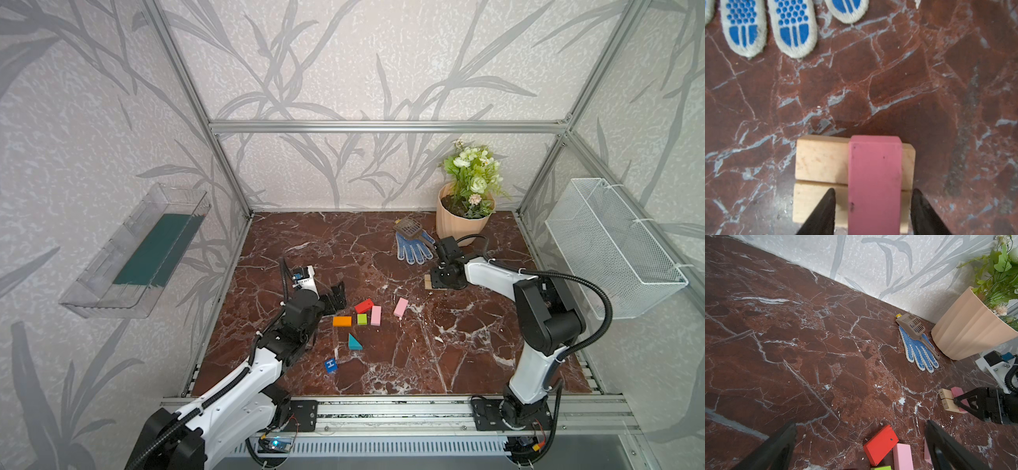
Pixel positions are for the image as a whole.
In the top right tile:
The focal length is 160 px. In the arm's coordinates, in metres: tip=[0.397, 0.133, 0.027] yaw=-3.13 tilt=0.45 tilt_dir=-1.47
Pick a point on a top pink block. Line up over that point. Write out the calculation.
Top pink block: at (875, 170)
Spot straight below the gripper: (869, 196)
Gap right in the picture ≈ 0.003 m
Gap up in the picture ≈ 0.019 m
Picture right, in the arm's axes = (cos(yaw), sin(yaw)) = (cos(-3.13), sin(-3.13)) = (-1.000, -0.012)
Picture up, in the arm's axes = (-sin(yaw), cos(yaw)) = (0.012, -1.000)
Move = gap right × picture right + gap up × picture up = 0.003 × (-1.000, -0.012) + 0.019 × (0.012, -1.000) = (-0.003, -0.019) m
Goal = tip + move = (0.397, 0.133) + (-0.003, -0.019) = (0.394, 0.114) m
Distance to move = √((-0.003)² + (-0.019)²) = 0.019 m
Lined up already (within 0.02 m)? 0.019 < 0.02, so yes
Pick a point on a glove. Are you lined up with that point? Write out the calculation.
Glove: at (790, 15)
Spot straight below the gripper: (869, 196)
Gap right in the picture ≈ -0.053 m
Gap up in the picture ≈ 0.107 m
Picture right, in the arm's axes = (cos(yaw), sin(yaw)) = (cos(-3.13), sin(-3.13)) = (-1.000, -0.012)
Picture up, in the arm's axes = (-sin(yaw), cos(yaw)) = (0.012, -1.000)
Move = gap right × picture right + gap up × picture up = -0.053 × (-1.000, -0.012) + 0.107 × (0.012, -1.000) = (0.054, -0.106) m
Goal = tip + move = (0.397, 0.133) + (0.054, -0.106) = (0.451, 0.027) m
Distance to move = √(0.054² + (-0.106)²) = 0.119 m
Lined up (within 0.02 m)? 0.119 ≥ 0.02, so no
